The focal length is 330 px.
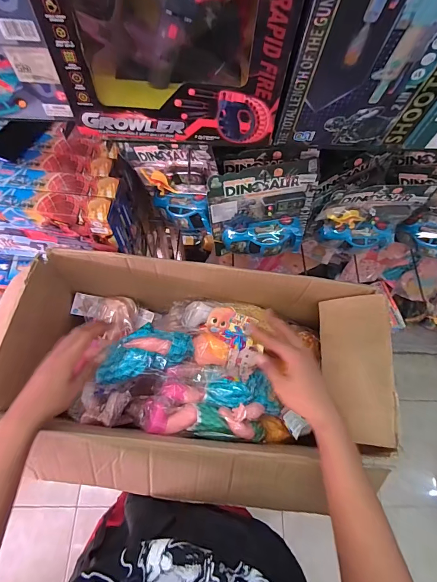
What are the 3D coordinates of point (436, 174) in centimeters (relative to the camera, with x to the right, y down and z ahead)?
(41.6, -22.5, 62.2)

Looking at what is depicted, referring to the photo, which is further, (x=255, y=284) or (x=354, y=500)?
(x=255, y=284)

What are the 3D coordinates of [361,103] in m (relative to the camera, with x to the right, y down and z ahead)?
(0.168, -0.222, 0.377)

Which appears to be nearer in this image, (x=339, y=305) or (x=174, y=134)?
(x=174, y=134)

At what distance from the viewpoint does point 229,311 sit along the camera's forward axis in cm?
65.2

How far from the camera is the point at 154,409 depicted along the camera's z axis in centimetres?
60.6

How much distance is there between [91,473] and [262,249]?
484 millimetres

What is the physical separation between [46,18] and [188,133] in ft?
0.594

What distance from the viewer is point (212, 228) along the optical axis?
0.644 metres

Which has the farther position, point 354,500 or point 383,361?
point 383,361

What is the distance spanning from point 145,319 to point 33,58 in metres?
0.546

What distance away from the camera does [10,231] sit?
0.677m

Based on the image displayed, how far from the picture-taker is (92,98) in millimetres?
377

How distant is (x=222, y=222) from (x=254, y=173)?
0.114m

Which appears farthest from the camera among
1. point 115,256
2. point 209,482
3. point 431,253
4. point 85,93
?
point 431,253

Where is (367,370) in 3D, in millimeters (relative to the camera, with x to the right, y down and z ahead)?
(255, 133, 581)

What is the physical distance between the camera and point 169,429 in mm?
619

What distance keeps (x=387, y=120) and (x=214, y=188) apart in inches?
10.80

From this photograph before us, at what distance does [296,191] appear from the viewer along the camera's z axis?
593 millimetres

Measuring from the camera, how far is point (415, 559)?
1346 mm

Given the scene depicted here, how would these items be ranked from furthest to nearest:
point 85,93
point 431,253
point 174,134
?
point 431,253, point 174,134, point 85,93

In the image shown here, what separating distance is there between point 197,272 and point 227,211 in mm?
133

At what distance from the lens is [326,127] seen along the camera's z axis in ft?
1.342
